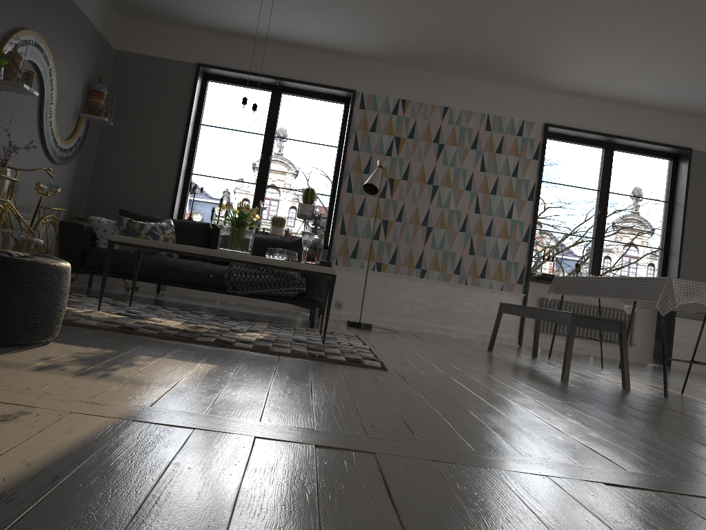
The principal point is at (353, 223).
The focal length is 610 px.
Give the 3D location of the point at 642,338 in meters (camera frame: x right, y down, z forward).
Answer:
(3.52, 1.40, 7.40)

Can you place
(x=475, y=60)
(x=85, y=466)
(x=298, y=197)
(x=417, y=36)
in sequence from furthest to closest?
(x=298, y=197), (x=475, y=60), (x=417, y=36), (x=85, y=466)

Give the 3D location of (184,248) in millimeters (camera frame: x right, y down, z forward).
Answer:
(-1071, 162, 3875)

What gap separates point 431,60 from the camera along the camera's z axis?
680 centimetres

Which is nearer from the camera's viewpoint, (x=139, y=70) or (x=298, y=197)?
(x=139, y=70)

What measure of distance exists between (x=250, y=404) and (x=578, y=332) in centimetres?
616

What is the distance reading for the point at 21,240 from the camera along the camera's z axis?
13.7ft

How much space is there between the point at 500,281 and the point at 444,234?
2.76 feet

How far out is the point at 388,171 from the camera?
277 inches

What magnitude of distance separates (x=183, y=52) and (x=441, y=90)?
3.00 meters

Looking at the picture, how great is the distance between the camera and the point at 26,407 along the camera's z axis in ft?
5.06

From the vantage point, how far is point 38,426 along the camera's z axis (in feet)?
4.60

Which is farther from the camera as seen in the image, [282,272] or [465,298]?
[465,298]

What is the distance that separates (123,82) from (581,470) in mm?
6481

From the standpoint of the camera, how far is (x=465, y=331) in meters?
6.93

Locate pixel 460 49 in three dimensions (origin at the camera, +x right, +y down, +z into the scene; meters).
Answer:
(1.13, -1.82, 6.37)

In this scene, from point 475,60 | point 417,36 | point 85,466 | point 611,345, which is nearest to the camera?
point 85,466

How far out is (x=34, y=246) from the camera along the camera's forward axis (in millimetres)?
4292

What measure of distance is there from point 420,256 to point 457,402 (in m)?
4.44

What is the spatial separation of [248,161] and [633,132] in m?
32.2

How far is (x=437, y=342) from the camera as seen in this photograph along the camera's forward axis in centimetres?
567

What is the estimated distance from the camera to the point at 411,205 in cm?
702

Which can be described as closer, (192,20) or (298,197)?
(192,20)
